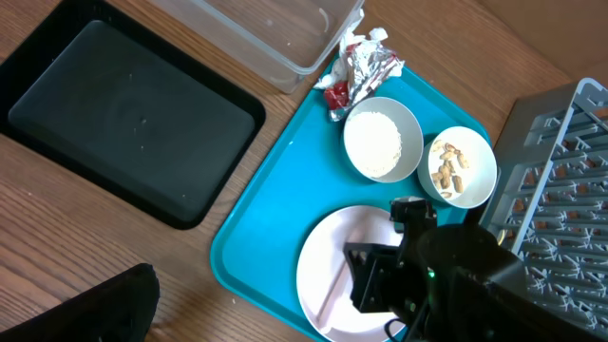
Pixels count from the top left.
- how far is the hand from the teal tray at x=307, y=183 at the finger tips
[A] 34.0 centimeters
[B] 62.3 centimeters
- [A]
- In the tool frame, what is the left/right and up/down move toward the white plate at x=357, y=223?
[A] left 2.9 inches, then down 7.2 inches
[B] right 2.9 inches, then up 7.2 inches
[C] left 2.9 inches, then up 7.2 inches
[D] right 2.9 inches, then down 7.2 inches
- [D]
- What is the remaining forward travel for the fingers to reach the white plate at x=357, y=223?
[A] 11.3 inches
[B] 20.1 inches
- [A]
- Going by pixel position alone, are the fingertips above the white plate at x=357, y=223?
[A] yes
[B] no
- [B]
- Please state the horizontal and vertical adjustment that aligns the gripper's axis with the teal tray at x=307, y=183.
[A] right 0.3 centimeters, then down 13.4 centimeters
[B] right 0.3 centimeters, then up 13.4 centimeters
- [A]
